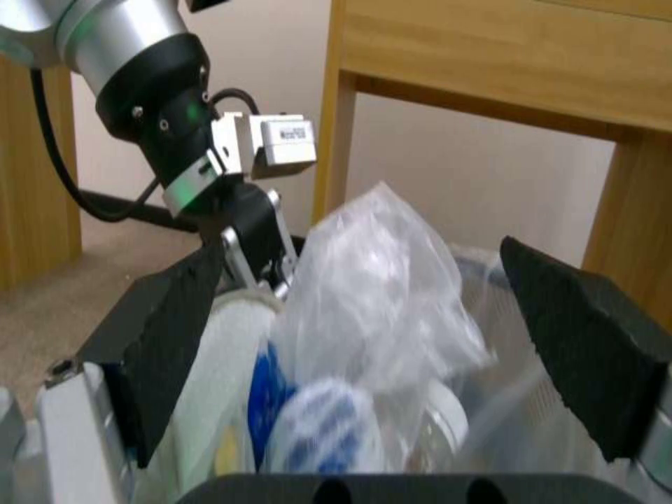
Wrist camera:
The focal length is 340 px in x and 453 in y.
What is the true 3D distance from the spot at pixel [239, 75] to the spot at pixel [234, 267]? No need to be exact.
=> 38in
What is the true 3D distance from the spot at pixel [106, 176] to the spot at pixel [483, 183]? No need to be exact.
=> 51in
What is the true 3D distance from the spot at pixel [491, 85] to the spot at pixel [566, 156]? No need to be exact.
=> 31in
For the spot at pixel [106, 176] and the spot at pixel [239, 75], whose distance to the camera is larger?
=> the spot at pixel [106, 176]
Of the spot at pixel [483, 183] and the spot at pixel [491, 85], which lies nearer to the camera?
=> the spot at pixel [491, 85]
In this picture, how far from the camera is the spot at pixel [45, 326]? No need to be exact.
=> 26in
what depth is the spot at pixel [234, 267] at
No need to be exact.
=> 8in
